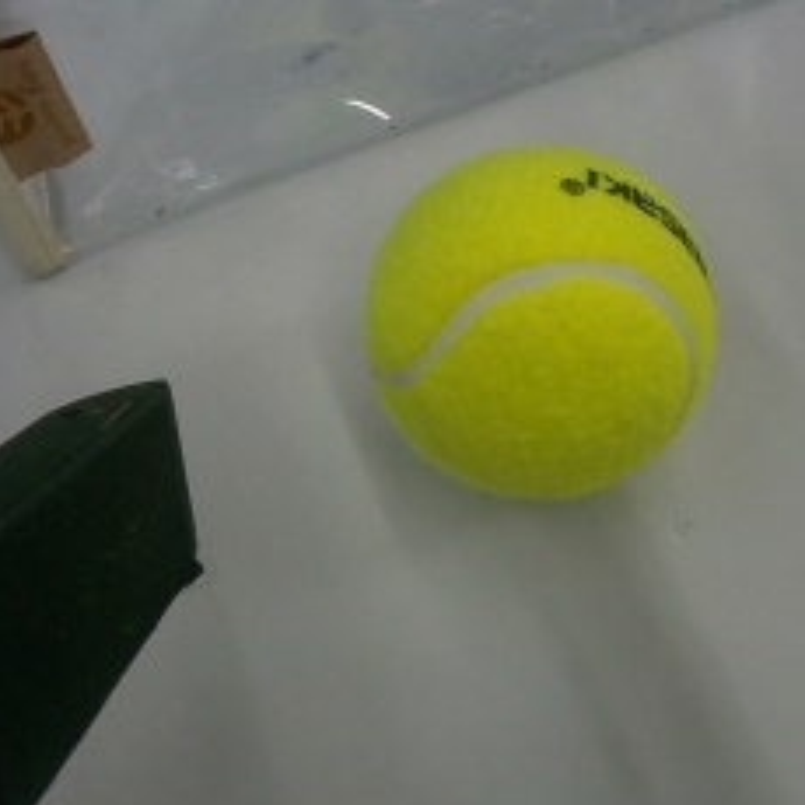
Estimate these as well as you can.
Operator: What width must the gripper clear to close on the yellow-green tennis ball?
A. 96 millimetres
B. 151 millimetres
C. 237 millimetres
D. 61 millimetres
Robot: D.
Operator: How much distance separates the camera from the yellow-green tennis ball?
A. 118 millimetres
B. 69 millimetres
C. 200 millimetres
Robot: A.
